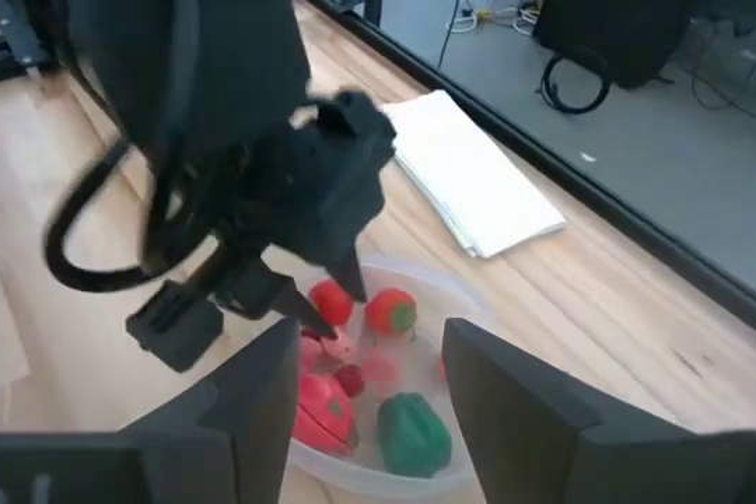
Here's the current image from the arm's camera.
Input: What's the planar correction from the current tool axis to the produce seen at <415, 436>?
Output: 4.0 cm right, then 15.3 cm down.
Input: Tell me whether the jaws would still fall short of the produce seen at <415, 436> once pushed 27 cm along their axis.
Output: No.
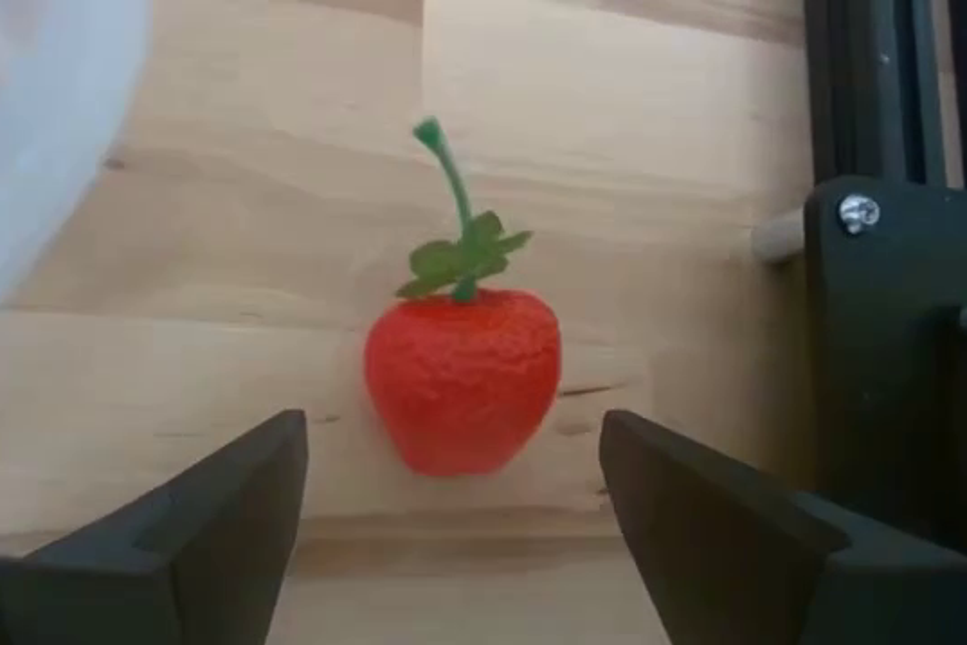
Input: What's the planar correction from the current tool axis to the green stem seen at <467, 285>?
Output: 0.1 cm right, then 2.3 cm up.
